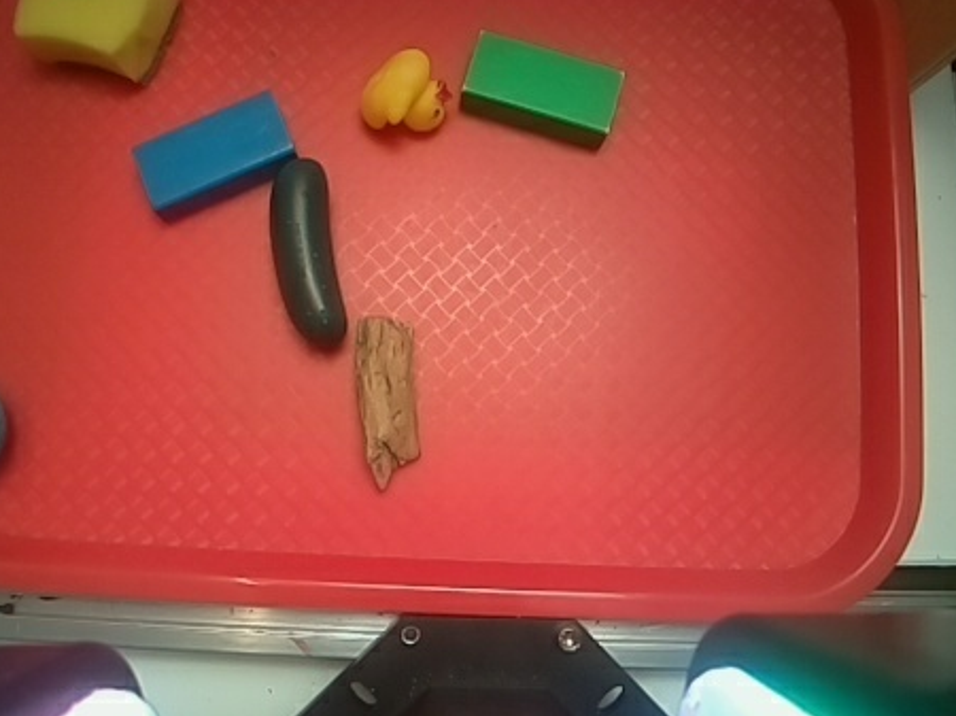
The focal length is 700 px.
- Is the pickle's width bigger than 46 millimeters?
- No.
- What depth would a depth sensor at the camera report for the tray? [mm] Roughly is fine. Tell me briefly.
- Approximately 288 millimeters.
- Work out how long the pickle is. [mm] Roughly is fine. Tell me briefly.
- Somewhere around 77 millimeters.
